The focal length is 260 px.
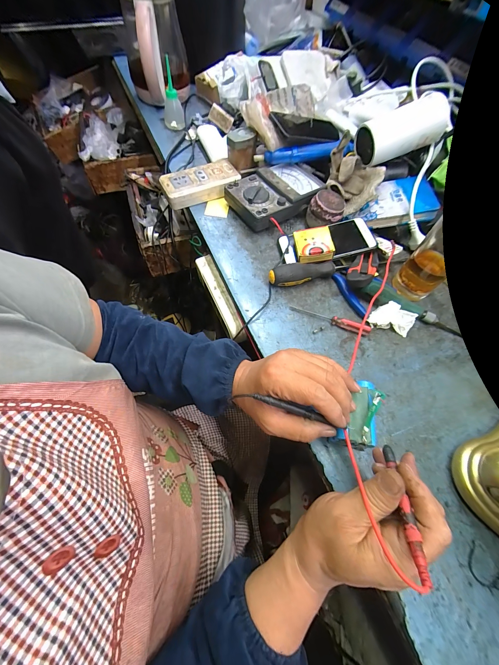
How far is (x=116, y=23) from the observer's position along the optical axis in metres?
0.883

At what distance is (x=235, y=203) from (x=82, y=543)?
50.2cm

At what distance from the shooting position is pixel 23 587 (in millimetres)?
148

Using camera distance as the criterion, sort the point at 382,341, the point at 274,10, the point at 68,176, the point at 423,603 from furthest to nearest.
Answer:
1. the point at 68,176
2. the point at 274,10
3. the point at 382,341
4. the point at 423,603

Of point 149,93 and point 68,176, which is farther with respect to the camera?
point 68,176

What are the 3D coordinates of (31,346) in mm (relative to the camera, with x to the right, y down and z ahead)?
(-165, 11, 195)

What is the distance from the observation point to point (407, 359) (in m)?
0.376

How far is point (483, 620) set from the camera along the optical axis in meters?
0.242

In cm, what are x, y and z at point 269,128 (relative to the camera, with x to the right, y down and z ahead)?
(3.8, -39.2, 49.7)

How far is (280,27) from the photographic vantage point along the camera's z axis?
709 millimetres

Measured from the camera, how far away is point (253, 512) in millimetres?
619

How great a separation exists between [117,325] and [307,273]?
11.31 inches

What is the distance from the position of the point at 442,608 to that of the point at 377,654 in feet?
2.042

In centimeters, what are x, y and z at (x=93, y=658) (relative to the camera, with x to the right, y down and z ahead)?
(-10.2, 21.2, 16.8)

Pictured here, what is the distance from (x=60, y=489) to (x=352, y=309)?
1.324 ft

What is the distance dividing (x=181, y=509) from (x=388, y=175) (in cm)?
65.0

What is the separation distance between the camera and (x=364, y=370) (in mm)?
361

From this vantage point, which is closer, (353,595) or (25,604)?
(25,604)

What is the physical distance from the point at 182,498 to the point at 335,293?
0.365 meters

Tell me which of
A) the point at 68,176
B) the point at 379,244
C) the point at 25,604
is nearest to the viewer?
the point at 25,604

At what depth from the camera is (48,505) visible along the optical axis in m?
0.148

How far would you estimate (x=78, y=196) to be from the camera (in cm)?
158.9

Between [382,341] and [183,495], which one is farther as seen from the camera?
[382,341]
